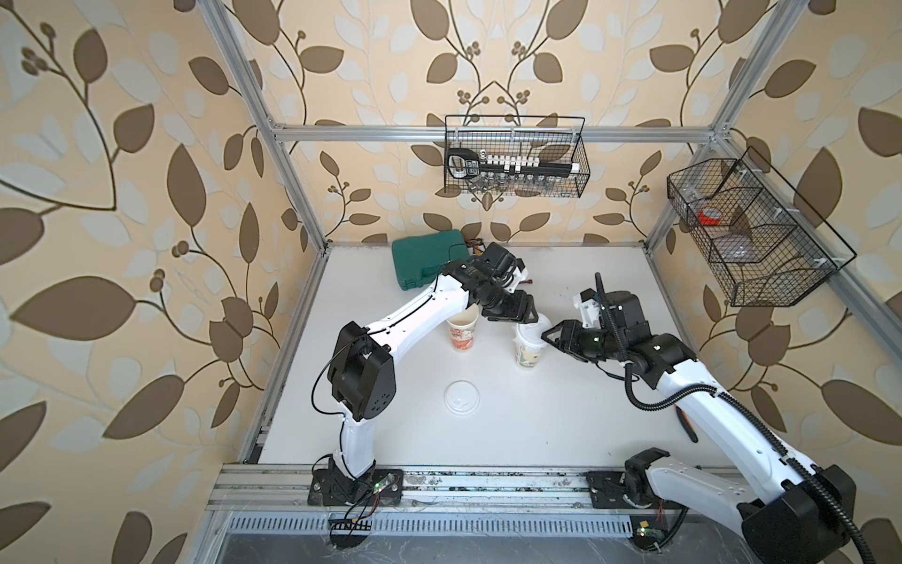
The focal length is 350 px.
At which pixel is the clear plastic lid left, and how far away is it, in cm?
(462, 397), 87.7 cm
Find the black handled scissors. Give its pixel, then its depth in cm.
(462, 162), 86.2 cm
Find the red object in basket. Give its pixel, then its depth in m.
(711, 216), 0.827 m
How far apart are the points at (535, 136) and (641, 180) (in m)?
0.40
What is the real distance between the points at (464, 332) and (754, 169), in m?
0.79
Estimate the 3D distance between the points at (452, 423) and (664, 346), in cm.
52.8
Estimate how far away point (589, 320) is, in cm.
71.6
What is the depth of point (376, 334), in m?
0.50
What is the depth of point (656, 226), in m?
1.20
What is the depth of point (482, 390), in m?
0.90
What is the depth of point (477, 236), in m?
1.25
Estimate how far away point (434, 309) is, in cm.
55.4
